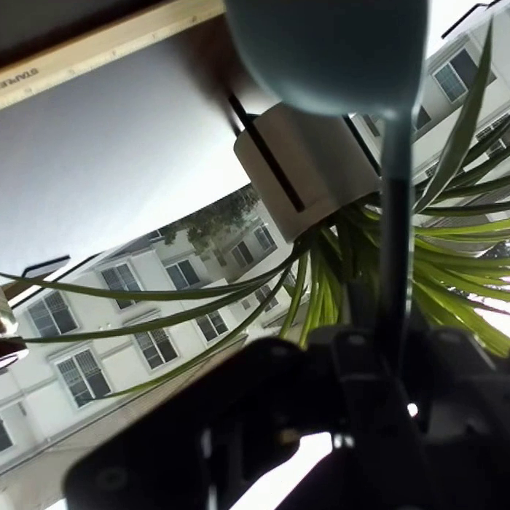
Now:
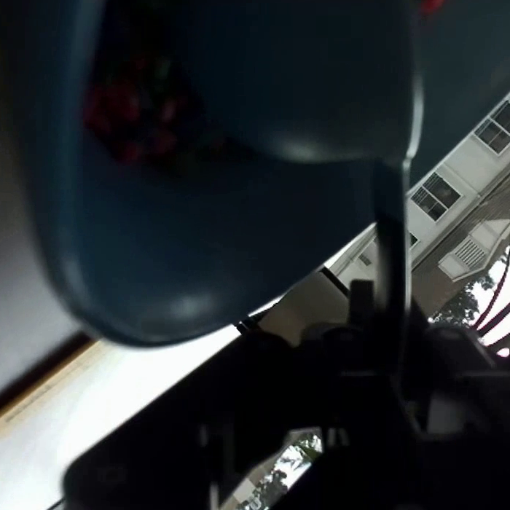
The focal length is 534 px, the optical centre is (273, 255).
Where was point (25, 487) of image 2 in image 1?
[17, 205]
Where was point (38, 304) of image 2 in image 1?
out of view
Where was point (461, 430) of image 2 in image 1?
on the gripper
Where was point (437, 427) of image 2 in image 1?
on the gripper
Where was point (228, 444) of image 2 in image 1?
on the gripper
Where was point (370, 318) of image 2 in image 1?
on the gripper
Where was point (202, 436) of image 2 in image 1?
on the gripper
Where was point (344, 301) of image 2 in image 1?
on the gripper
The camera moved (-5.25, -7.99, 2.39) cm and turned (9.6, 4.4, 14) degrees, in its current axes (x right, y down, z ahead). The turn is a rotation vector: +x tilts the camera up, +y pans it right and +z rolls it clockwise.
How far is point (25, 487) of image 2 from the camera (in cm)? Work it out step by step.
Match in image 1: (17, 205)
Lens distortion: small
Without the rotation = (17, 205) rotated by (-9.6, -4.4, -14) degrees = (-31, 366)
Disparity in y = 366 - 487 = -121 px
Pixels from centre = 366 - 255 = 111 px
Depth = (focal length × move down - pixels from centre × move ahead) / disparity = (534 × (-7.99) - 111 × 2.39) / (-121) = (-4266.66 - 265.29) / (-121) = -4531.95 / (-121) = 37.5 cm
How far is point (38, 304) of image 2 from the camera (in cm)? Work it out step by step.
Match in image 1: out of view, so can't triangulate
Estimated depth ≈ 19.2 cm
